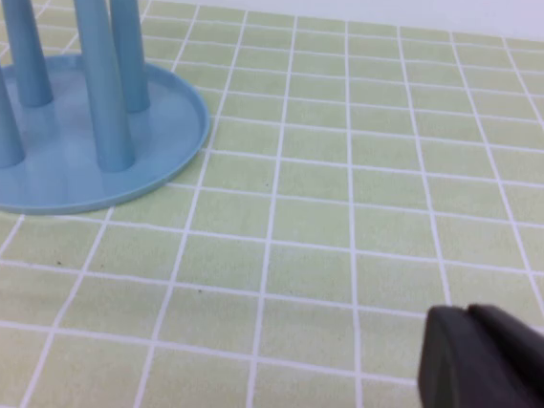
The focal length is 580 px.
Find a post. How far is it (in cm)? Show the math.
Location: (26, 50)
Opposite edges: (6, 30), (35, 23)
Size in the image = √((35 − 6)² + (30 − 23)²) = 30 px
Physical size ≈ 2.0 cm
Depth = focal length × physical size / size in the image = 580 × 2.0 / 30 = 38.7 cm
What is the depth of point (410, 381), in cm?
27.9
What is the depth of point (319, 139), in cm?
42.8
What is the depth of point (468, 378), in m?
0.09
